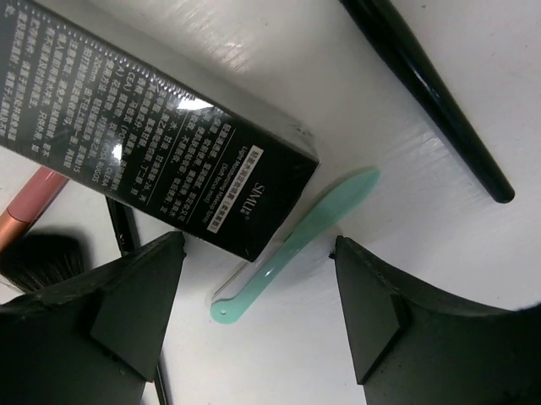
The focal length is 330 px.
Q: can u tell if the fluffy-headed black brush at 38,261 is left or right of gripper
A: left
Q: How far back from the lens is the fluffy-headed black brush at 38,261 (centimetres)?
A: 14.5
